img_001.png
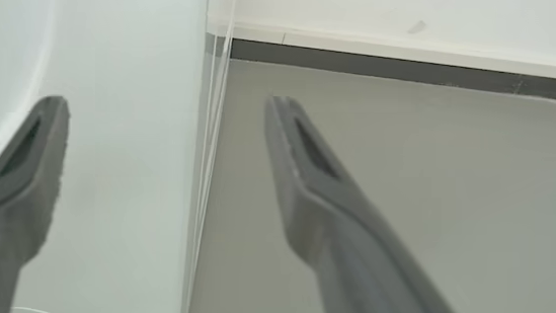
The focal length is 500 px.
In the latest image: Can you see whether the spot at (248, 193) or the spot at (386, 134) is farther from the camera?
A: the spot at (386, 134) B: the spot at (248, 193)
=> A
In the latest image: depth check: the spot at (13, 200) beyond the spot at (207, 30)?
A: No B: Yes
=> A
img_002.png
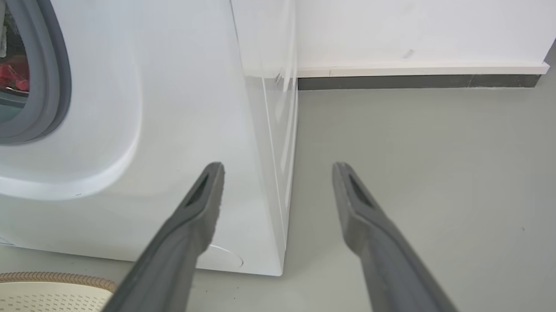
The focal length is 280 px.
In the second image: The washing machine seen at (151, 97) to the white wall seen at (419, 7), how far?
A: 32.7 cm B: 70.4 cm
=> B
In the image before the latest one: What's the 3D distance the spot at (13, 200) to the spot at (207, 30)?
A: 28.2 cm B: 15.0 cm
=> B
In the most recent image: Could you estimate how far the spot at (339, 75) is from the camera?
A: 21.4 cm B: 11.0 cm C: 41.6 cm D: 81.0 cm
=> D
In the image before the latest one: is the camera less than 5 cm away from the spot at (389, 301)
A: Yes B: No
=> B
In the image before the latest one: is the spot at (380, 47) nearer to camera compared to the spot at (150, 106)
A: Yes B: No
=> B
